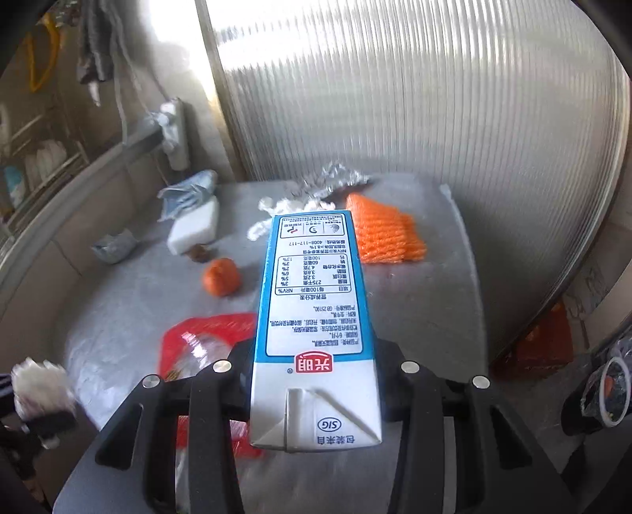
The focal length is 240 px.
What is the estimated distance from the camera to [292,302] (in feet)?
0.287

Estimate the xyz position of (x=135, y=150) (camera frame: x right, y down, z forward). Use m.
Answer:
(-0.388, -0.238, 0.381)

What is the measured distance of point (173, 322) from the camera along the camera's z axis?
199mm

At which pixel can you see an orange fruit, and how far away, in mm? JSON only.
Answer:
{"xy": [221, 277], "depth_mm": 202}

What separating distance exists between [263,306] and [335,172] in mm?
280

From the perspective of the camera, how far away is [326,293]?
8.9cm

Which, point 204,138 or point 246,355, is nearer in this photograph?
point 246,355

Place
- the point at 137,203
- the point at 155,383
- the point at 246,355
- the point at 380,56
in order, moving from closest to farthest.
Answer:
the point at 155,383
the point at 246,355
the point at 380,56
the point at 137,203

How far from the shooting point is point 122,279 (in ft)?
0.858

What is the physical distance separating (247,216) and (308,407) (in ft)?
0.900

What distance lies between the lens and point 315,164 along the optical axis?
0.407 m

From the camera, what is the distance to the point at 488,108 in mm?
233

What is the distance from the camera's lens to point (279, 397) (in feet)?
0.215

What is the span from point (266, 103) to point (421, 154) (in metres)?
0.266

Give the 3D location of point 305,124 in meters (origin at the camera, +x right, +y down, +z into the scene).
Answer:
(-0.016, -0.224, 0.356)

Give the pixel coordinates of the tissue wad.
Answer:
[40, 384]

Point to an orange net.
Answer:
[383, 233]

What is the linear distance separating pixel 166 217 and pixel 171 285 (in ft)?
0.501

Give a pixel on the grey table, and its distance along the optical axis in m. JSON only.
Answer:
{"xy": [419, 316], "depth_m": 0.169}

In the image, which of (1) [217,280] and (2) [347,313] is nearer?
(2) [347,313]

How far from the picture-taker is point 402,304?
179 mm
